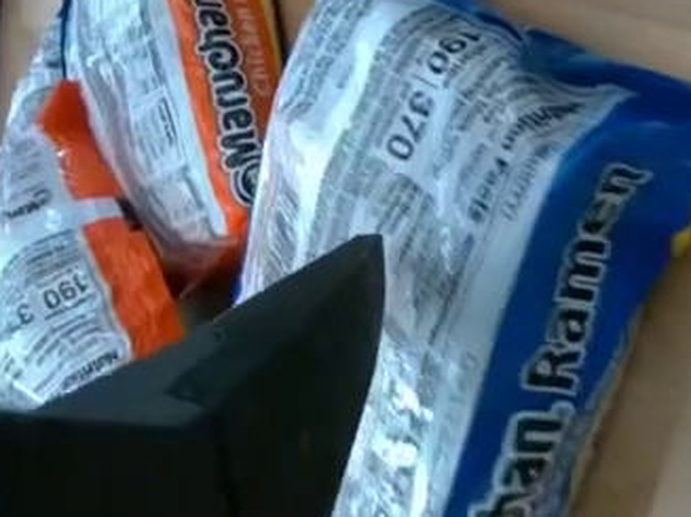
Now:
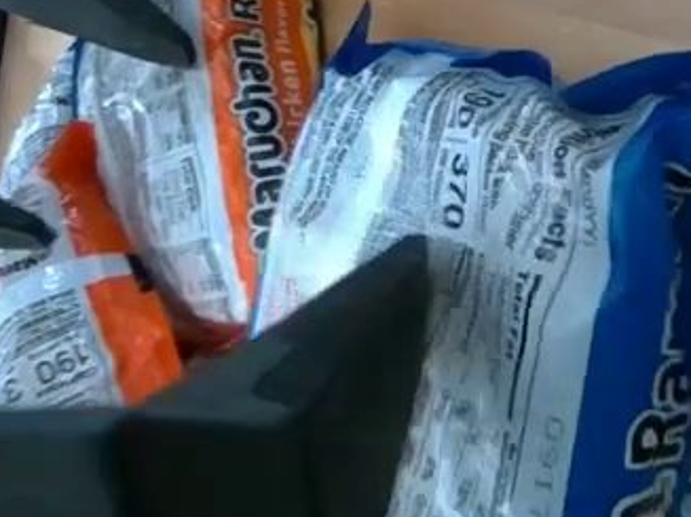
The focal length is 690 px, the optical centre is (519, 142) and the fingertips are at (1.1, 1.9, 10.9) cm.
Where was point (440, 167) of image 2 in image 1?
[399, 98]
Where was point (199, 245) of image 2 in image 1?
[179, 173]
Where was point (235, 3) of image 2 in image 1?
out of view
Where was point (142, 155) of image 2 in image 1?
[124, 102]
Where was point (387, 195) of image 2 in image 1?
[354, 111]
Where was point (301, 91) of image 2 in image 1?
[258, 34]
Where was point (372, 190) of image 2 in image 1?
[348, 104]
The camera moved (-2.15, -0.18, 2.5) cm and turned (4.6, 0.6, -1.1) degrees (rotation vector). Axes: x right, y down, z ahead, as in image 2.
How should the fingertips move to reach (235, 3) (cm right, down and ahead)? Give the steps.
Same point in image 1: out of view, so can't triangulate
Depth by eye ≈ 16.2 cm
Right of the camera = (x - centre x) · depth / focal length = (235 - 519) · 16.2 / 690 = -6.7 cm
Down from the camera = (y - centre y) · depth / focal length = (3 - 142) · 16.2 / 690 = -3.3 cm
From the fingertips = (right, down, depth) - fingertips = (-6.7, -3.3, 16.2) - (1.1, 1.9, 10.9) = (-7.8, -5.2, 5.3) cm
Between the fingers? no
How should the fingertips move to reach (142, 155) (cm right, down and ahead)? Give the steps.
Same point in image 1: (124, 102)
Lens distortion: small
Without the rotation = (124, 102) rotated by (-4.6, -0.6, 1.1) degrees = (115, 150)
Parallax in x = 115 - 142 = -27 px
Pixels from centre = 115 - 519 = -404 px
Depth = (focal length · move right - pixels from centre · move ahead) / parallax = (690 · (-2.15) - (-404) · 2.5) / (-27) = (-1483.5 - (-1010)) / (-27) = -473.5 / (-27) = 17.5 cm
Right of the camera = (x - centre x) · depth / focal length = (142 - 519) · 17.5 / 690 = -9.6 cm
Down from the camera = (y - centre y) · depth / focal length = (155 - 142) · 17.5 / 690 = 0.3 cm
From the fingertips = (right, down, depth) - fingertips = (-9.6, 0.3, 17.5) - (1.1, 1.9, 10.9) = (-10.7, -1.6, 6.6) cm
Between the fingers? no
